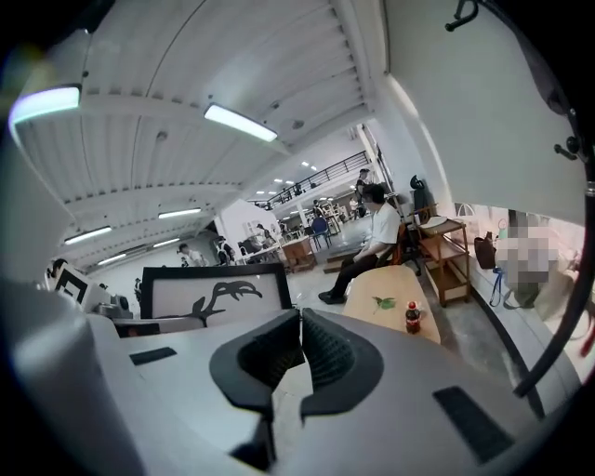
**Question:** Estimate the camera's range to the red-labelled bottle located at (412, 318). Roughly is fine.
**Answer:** Around 0.5 meters

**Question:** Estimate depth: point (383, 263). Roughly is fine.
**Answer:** Around 1.3 meters

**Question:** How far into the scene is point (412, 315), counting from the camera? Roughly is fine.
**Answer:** Around 0.5 meters

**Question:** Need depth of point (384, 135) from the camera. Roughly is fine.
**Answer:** Around 2.3 meters

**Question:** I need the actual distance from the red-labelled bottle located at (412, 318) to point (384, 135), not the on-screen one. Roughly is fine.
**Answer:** Around 3.4 meters

